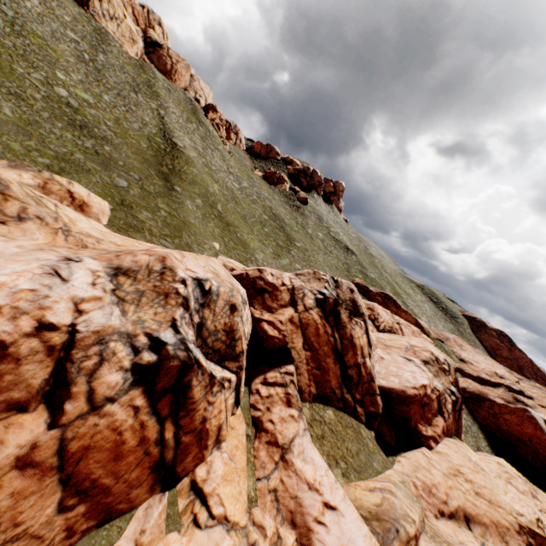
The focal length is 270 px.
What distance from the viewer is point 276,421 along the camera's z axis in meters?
16.6

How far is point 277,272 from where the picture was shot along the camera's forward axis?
23.4 meters

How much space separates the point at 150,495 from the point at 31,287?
9123 mm

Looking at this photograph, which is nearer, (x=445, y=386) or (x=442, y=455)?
(x=442, y=455)

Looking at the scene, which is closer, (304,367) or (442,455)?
(304,367)

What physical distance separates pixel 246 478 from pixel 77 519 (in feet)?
24.5

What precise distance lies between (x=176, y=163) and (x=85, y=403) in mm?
31831

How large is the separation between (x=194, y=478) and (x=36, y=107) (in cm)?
3217

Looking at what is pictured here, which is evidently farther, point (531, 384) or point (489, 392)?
point (531, 384)

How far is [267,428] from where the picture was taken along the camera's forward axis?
1619cm

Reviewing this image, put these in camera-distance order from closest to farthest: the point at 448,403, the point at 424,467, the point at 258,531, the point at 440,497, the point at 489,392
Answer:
the point at 258,531 < the point at 440,497 < the point at 424,467 < the point at 448,403 < the point at 489,392

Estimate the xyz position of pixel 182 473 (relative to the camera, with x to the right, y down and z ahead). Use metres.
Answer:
(-3.93, 8.77, 11.91)

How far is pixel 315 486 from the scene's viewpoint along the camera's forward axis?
46.8 feet

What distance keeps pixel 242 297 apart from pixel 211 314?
3.13 meters

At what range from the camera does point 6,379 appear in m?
7.54

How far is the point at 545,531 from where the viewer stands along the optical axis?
2089 cm

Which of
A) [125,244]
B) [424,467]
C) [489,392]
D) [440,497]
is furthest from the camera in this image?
[489,392]

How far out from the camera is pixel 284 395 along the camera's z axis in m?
17.9

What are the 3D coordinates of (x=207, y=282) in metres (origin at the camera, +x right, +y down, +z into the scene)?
(-3.30, 0.50, 13.80)

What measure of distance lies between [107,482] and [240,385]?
7.16m

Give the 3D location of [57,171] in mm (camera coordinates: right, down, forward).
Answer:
(-16854, -7910, 21359)

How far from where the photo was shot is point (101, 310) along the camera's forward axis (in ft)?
32.3

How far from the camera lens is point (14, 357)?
7.64 m
